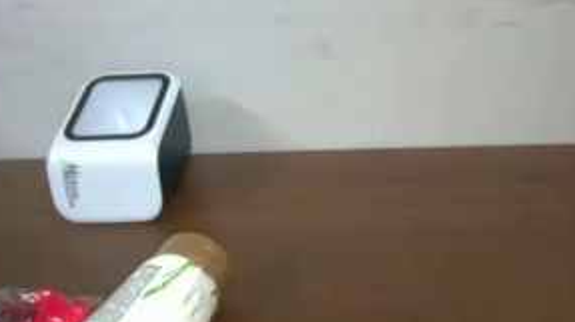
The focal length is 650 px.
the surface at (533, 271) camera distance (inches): 16.3
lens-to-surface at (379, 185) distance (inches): 22.1
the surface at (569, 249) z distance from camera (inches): 17.0
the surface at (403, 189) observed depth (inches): 21.6
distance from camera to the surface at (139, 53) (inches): 25.2
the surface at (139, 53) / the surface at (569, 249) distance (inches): 16.6
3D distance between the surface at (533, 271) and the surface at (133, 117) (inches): 13.3
